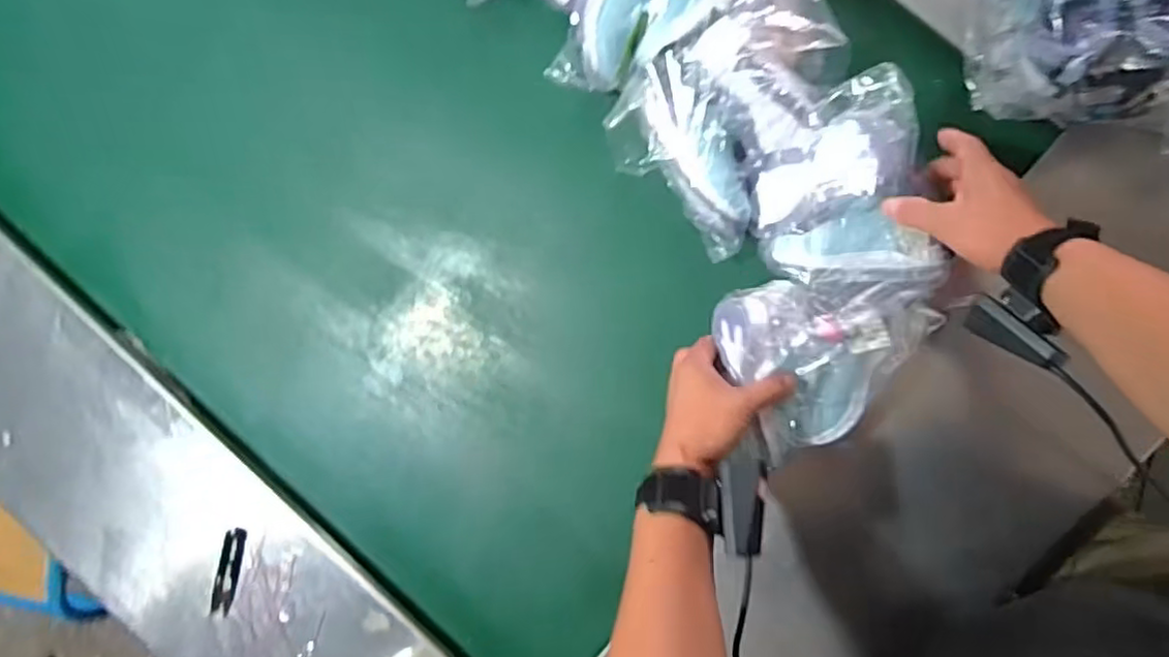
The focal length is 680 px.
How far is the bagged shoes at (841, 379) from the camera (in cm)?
58.1
